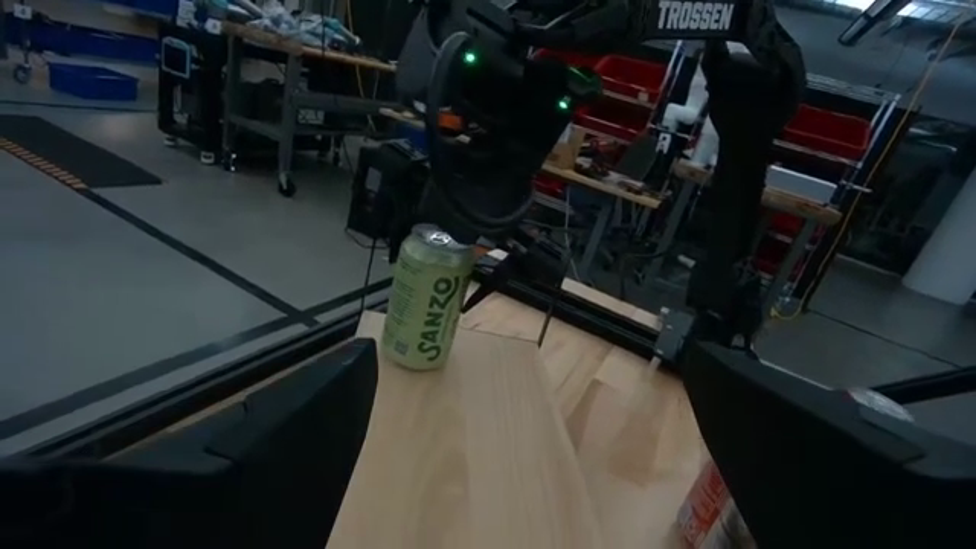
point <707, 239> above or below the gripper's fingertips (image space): above
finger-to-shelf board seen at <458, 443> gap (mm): 300
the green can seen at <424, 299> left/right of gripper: left
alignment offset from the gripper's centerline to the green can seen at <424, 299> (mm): 68 to the left, then 106 down
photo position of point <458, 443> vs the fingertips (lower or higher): lower
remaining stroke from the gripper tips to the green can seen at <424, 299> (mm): 297
